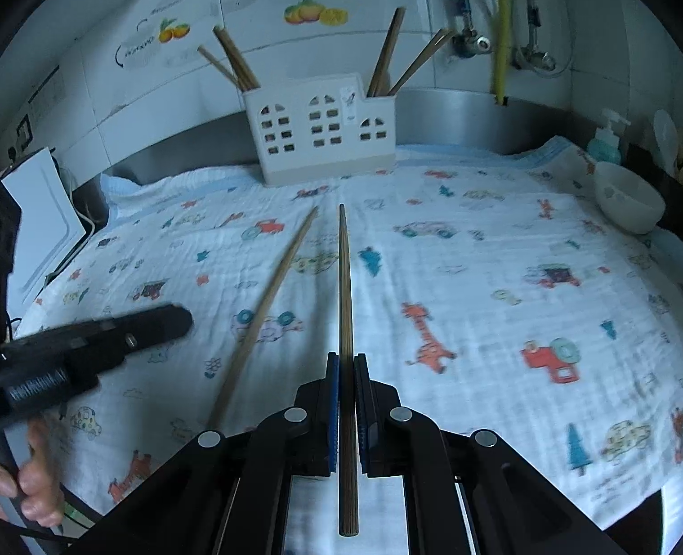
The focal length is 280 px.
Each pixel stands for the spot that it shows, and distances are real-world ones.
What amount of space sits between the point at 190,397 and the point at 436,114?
490mm

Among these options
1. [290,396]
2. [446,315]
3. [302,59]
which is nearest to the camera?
[290,396]

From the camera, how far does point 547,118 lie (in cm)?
35.7

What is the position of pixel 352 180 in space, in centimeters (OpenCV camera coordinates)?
(1.4, -12.6, 34.4)

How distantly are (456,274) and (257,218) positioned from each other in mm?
215

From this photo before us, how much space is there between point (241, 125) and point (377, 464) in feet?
1.56

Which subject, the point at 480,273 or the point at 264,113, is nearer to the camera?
the point at 480,273

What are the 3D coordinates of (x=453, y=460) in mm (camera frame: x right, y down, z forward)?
(32, 52, 61)

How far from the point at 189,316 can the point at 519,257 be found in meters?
0.25

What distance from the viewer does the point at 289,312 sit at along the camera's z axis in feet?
0.61

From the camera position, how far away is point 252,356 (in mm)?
162

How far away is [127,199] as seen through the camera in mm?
405

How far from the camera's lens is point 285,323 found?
179mm

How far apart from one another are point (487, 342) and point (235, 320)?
0.17 m

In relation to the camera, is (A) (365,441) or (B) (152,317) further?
(B) (152,317)

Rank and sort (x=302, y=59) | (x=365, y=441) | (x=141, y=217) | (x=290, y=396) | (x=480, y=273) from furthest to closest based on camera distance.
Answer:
(x=141, y=217)
(x=302, y=59)
(x=480, y=273)
(x=290, y=396)
(x=365, y=441)

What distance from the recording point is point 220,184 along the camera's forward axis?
0.40 m

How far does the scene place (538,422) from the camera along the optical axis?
0.10 metres

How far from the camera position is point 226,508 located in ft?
0.16

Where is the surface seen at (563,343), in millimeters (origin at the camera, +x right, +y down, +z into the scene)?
(145, 41, 134)

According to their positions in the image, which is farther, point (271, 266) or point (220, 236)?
point (220, 236)

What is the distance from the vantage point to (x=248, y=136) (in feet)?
1.31

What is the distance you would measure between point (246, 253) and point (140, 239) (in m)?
0.22
